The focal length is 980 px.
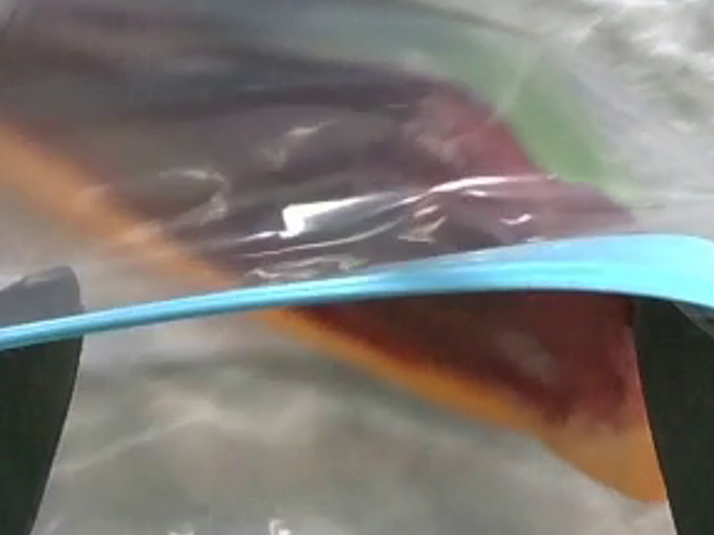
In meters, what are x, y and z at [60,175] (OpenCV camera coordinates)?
(-0.068, -0.022, 0.227)

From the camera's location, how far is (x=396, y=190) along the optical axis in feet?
0.81

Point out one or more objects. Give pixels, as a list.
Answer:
- teal zip strip [396, 282]

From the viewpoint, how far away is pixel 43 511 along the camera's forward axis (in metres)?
0.21

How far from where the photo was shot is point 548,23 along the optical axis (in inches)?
10.95

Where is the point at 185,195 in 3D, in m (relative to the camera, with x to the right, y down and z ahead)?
(-0.041, -0.017, 0.233)

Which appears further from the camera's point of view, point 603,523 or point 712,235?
point 712,235

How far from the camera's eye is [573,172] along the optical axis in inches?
10.56

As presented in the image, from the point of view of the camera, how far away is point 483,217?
254 millimetres

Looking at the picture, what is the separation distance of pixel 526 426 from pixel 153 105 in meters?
0.12

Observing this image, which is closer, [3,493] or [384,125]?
[3,493]

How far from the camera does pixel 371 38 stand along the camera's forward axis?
258mm

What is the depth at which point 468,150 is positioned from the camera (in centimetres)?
25.7

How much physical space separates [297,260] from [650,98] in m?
0.12

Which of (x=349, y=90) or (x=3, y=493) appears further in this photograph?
(x=349, y=90)

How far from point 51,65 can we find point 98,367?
0.07 m

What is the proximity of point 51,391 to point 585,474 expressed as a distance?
0.15m

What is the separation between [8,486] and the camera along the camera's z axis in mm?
128
